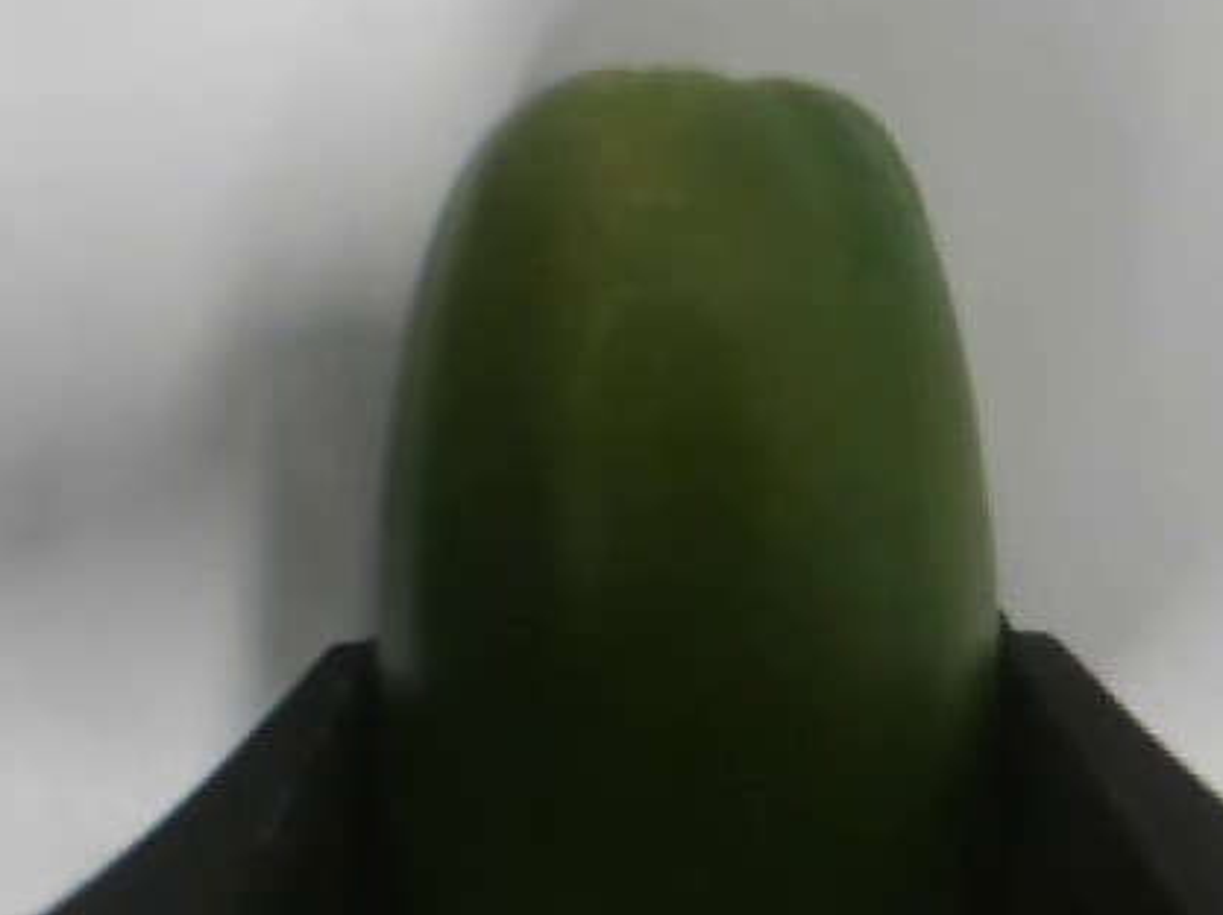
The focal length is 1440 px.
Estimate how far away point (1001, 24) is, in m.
0.12
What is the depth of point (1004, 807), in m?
0.10
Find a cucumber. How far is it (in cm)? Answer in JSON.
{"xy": [684, 593], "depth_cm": 9.1}
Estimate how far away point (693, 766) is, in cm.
9.0
